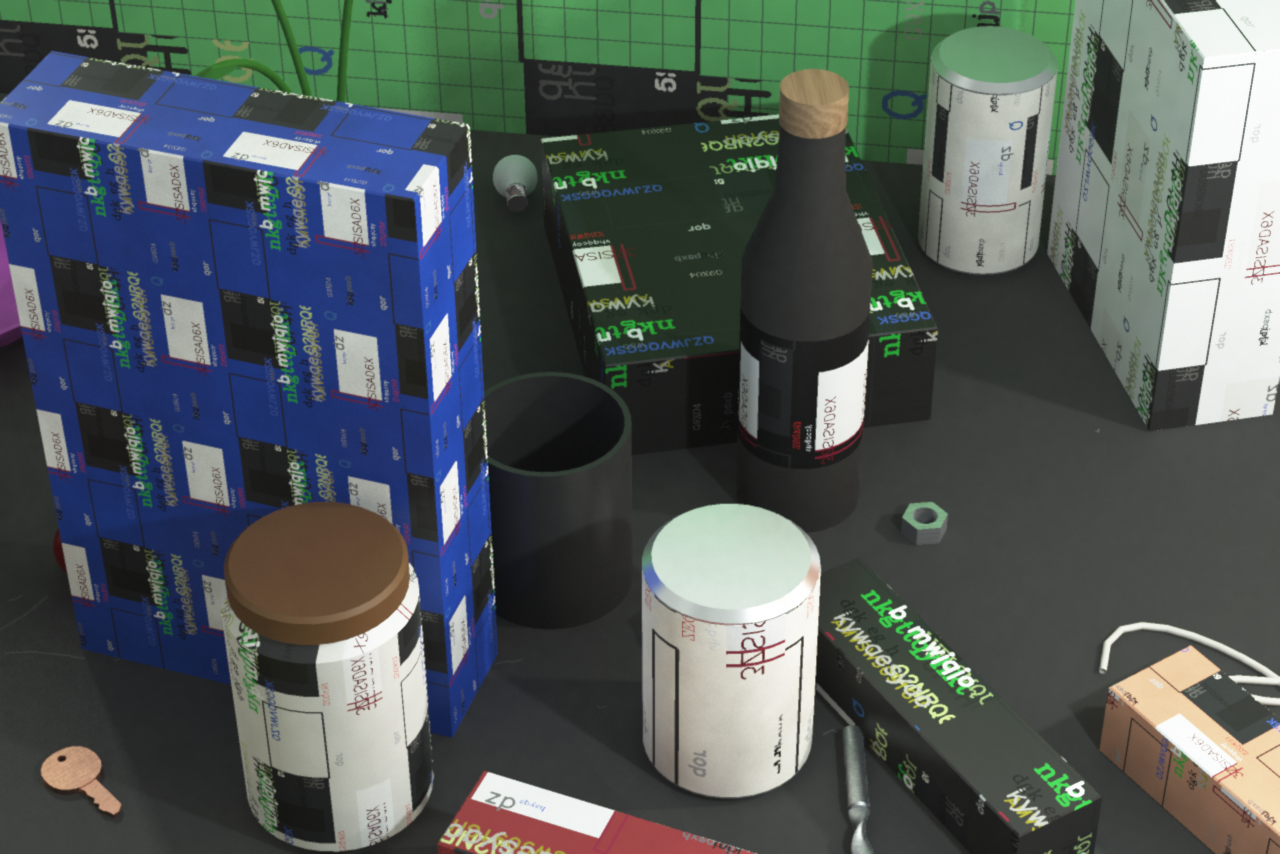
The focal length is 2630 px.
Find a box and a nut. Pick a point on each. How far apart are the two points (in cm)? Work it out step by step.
Box: pixel (945, 725), depth ≈ 111.2 cm
Nut: pixel (930, 525), depth ≈ 125.5 cm
Gap in the image plane ≈ 8.0 cm
Depth gap = 125.5 − 111.2 = 14.3 cm
Distance = √(gap in the image plane² + depth gap²) = √(8.0² + 14.3²) = 16.4 cm
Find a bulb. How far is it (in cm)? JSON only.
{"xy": [515, 180], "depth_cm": 147.3}
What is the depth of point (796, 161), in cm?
115.5
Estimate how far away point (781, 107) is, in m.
1.147
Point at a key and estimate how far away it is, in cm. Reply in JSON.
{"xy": [79, 777], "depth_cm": 113.9}
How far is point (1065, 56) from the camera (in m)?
1.474
